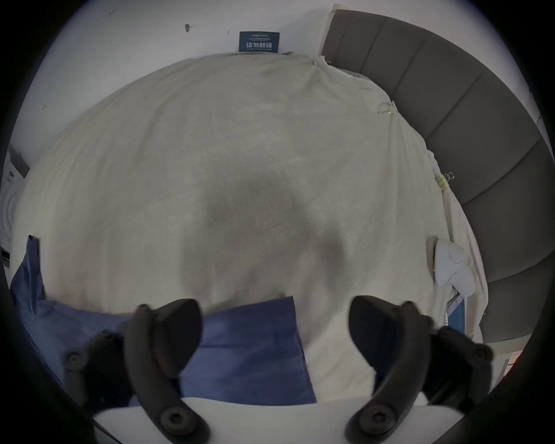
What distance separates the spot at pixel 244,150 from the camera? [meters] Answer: Its depth is about 0.174 m.
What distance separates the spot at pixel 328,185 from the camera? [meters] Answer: Its depth is about 0.166 m.
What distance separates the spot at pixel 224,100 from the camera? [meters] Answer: Its depth is about 0.216 m.
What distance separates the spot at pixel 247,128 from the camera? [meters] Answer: Its depth is about 0.189 m.
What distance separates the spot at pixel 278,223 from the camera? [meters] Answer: Its depth is about 0.147 m.
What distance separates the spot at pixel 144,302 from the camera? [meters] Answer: Its depth is about 0.107 m.
